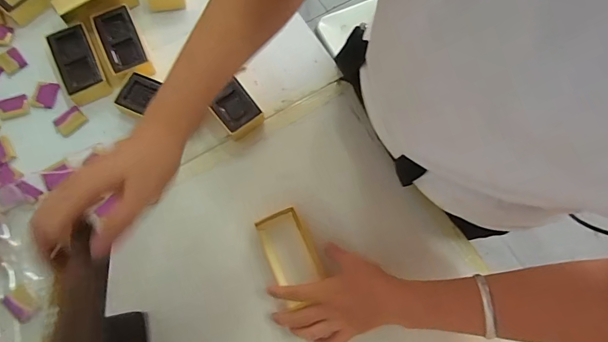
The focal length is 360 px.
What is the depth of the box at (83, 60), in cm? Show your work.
Edges: (61, 29), (93, 102)
Real size ≈ 11.7 cm
Size in pixels = √((93 - 61)² + (102 - 29)²) = 80 px
Depth = focal length · real size / size in pixels = 360 · 11.7 / 80 = 52.6 cm
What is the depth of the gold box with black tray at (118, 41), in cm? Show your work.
Edges: (120, 6), (149, 76)
Real size ≈ 11.3 cm
Size in pixels = √((149 - 120)² + (76 - 6)²) = 76 px
Depth = focal length · real size / size in pixels = 360 · 11.3 / 76 = 53.5 cm
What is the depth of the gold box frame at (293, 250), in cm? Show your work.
Edges: (273, 213), (303, 284)
Real size ≈ 10.0 cm
Size in pixels = √((303 - 273)² + (284 - 213)²) = 77 px
Depth = focal length · real size / size in pixels = 360 · 10.0 / 77 = 46.8 cm
